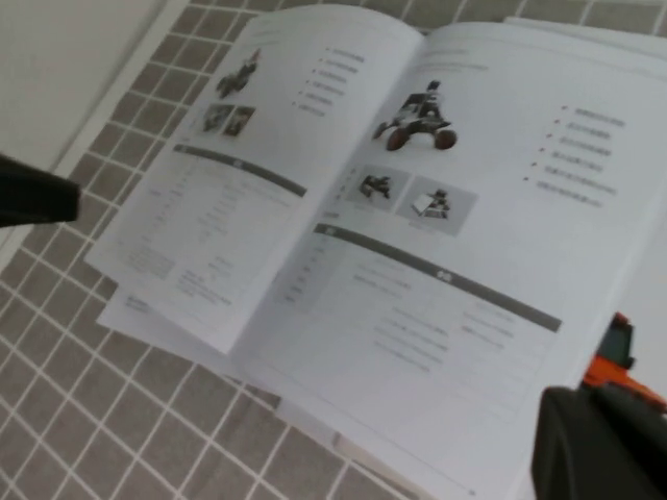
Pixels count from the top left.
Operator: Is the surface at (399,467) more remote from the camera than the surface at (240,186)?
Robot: no
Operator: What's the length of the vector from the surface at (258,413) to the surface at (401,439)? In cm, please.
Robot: 10.7
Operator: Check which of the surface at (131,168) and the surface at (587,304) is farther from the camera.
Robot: surface at (131,168)
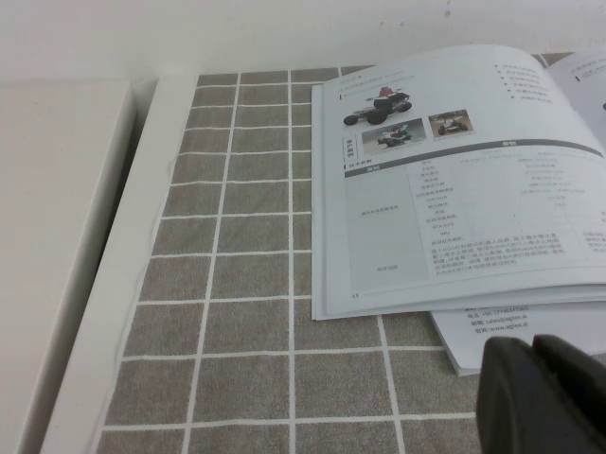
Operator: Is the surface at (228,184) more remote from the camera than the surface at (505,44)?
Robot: no
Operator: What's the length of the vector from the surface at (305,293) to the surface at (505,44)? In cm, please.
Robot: 36.0
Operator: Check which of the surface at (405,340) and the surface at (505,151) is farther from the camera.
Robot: surface at (505,151)
